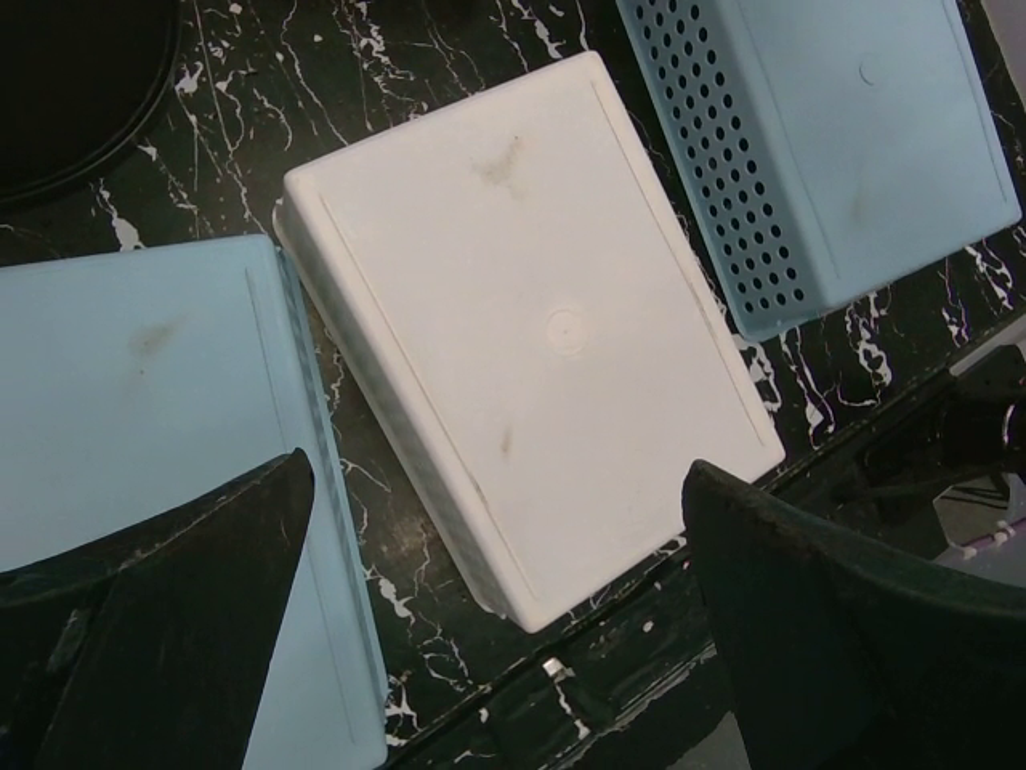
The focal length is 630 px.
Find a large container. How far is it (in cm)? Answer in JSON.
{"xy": [500, 271], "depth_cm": 32.9}
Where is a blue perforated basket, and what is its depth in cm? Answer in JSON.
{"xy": [828, 124], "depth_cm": 39.4}
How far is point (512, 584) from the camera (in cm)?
32.5
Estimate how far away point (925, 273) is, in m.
0.53
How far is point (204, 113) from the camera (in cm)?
36.7
